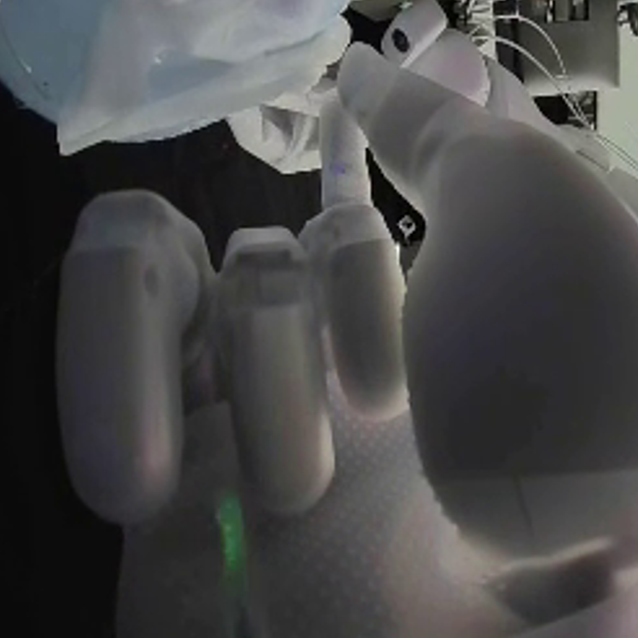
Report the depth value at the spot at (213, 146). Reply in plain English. The camera is separated from the spot at (213, 146) by 102.9 cm.
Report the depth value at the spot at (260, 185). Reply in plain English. The camera is separated from the spot at (260, 185) by 130.0 cm.
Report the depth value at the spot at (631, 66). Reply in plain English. The camera is separated from the spot at (631, 66) by 173.5 cm.
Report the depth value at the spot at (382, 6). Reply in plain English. The camera is separated from the spot at (382, 6) by 137.2 cm.
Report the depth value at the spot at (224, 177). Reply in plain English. The camera is separated from the spot at (224, 177) by 109.1 cm.
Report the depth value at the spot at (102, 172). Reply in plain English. The camera is separated from the spot at (102, 172) by 67.8 cm.
